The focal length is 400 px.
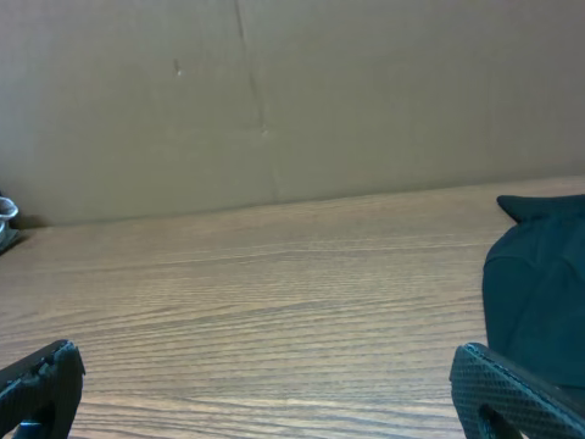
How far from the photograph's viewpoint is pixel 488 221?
503mm

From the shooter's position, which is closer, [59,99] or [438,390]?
[438,390]

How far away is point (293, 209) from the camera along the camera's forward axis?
62.6 centimetres

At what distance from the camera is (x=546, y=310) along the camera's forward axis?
32.5 cm

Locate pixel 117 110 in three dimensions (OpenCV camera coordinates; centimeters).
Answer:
(-26.7, -16.6, 58.4)

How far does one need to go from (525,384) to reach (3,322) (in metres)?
0.558

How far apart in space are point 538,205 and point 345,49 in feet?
1.009

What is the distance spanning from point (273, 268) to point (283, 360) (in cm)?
14.9

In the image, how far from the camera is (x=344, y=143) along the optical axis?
1.931ft

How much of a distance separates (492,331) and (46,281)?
0.549 m

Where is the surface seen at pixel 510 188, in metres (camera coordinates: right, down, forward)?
(0.307, -0.044, 0.579)

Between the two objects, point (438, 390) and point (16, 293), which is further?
point (16, 293)

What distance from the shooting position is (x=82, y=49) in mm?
539

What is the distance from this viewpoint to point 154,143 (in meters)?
0.609

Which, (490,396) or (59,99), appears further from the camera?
(59,99)

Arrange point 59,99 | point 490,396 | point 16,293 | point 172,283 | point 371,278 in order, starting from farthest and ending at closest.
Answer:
point 59,99
point 16,293
point 172,283
point 371,278
point 490,396

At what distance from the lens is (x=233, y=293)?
17.47 inches

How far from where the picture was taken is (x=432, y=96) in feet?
1.793

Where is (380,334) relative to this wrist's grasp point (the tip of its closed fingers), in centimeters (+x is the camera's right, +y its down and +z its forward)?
(8.5, 6.8, 26.2)

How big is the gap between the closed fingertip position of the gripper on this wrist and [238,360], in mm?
276

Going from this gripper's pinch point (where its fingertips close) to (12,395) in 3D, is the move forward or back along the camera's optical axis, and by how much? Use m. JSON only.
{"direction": "back", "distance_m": 0.028}

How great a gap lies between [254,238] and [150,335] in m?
0.206

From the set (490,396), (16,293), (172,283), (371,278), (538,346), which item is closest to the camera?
(490,396)

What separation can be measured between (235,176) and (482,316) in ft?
1.326

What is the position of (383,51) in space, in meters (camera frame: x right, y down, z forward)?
(0.117, -0.218, 0.520)

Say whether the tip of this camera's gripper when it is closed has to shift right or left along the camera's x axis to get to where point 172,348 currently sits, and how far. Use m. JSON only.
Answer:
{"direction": "left", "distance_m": 0.110}

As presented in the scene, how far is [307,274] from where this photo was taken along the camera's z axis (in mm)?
456
